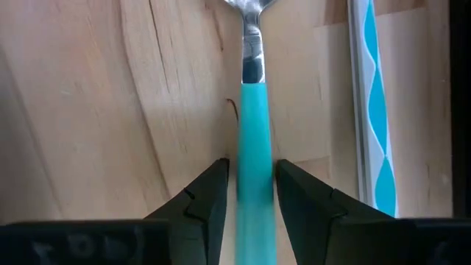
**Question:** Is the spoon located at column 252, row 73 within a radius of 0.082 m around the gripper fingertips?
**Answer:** yes

